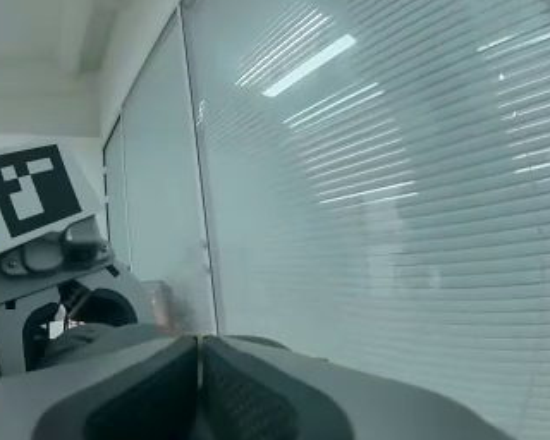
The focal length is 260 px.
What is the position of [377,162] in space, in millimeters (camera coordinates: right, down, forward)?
(213, -115, 537)

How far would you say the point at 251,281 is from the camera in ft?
2.708

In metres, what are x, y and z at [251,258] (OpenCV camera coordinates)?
(-0.070, 0.122, 0.818)

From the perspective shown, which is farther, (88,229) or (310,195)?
(310,195)

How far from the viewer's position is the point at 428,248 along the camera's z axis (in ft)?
1.579

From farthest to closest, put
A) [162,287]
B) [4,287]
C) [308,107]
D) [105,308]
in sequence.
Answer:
[162,287] > [308,107] > [105,308] > [4,287]

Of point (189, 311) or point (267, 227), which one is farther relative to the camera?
point (189, 311)

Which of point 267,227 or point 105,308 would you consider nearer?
point 105,308

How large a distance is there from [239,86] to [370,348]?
2.695 ft

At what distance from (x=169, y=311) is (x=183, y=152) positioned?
0.709 meters

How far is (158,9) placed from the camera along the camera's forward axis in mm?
1135

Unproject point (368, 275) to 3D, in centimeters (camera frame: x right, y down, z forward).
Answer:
(20.3, 11.9, 56.9)

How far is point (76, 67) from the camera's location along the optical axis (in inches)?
82.01

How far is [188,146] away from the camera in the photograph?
1015mm

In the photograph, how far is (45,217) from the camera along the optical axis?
0.365ft

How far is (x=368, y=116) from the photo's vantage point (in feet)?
1.754

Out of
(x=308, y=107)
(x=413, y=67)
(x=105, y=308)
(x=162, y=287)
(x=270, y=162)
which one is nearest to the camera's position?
(x=105, y=308)

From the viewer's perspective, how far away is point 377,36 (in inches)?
19.21

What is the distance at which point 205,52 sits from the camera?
909 mm

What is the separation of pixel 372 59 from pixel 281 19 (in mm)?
326

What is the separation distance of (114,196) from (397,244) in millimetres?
2308

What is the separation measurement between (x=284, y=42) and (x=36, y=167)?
737 mm

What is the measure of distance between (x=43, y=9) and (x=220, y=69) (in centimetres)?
232.8
